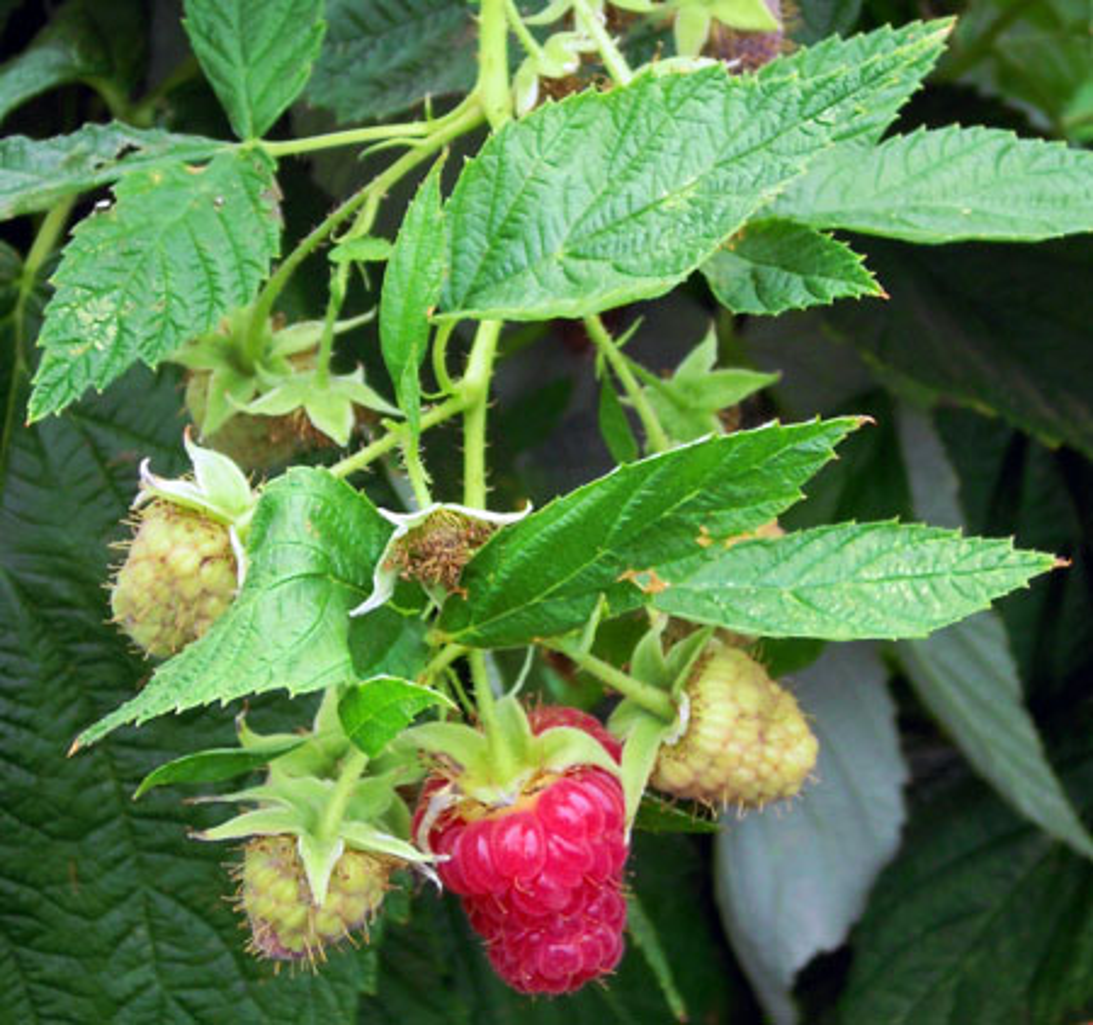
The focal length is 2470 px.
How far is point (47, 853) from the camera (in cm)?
25.5
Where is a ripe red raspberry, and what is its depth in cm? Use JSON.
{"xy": [540, 868], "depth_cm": 21.4}
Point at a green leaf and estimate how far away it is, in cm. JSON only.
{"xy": [657, 173], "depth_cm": 20.6}
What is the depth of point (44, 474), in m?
0.27
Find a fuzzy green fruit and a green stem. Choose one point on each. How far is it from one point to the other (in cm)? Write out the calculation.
Fuzzy green fruit: at (737, 737), depth ≈ 22.5 cm
Green stem: at (355, 202), depth ≈ 22.9 cm
Difference across the image ≈ 6.1 cm
Depth difference = 22.9 − 22.5 = 0.4 cm
Total distance = √(difference across the image² + depth difference²) = √(6.1² + 0.4²) = 6.1 cm
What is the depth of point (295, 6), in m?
0.25
